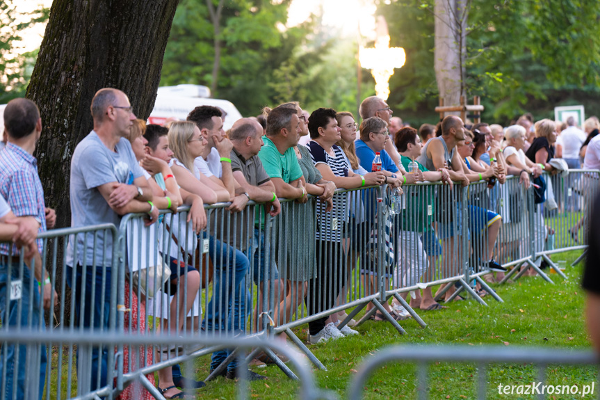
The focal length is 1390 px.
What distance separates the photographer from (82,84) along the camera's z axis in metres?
11.7

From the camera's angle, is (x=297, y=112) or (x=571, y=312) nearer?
(x=297, y=112)

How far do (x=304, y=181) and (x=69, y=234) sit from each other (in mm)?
4589

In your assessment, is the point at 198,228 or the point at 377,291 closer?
the point at 198,228

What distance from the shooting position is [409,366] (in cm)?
1176

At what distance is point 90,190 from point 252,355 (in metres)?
2.89

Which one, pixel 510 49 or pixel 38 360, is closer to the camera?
pixel 38 360

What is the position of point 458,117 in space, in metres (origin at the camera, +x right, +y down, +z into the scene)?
(2.00, -1.04, 17.53)

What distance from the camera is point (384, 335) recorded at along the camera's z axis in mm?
13992

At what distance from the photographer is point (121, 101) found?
29.5ft

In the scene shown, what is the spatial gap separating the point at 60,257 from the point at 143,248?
3.25 metres

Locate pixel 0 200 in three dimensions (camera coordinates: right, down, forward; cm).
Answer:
(-166, 0, 768)

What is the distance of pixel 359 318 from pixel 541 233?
5.87 meters

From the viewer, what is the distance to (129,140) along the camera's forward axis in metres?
9.82

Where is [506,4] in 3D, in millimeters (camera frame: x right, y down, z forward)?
(4687, -4435, 31531)

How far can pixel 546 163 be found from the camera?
2170cm

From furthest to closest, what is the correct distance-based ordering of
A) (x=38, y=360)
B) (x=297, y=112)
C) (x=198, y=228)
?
(x=297, y=112) → (x=198, y=228) → (x=38, y=360)

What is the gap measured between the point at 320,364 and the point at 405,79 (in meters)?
52.9

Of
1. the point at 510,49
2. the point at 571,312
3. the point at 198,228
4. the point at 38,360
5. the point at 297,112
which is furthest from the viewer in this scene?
the point at 510,49

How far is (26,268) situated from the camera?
803 cm

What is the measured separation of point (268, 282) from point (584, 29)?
88.1 feet

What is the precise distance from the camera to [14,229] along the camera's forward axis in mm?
7582

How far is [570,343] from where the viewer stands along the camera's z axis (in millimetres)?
13094
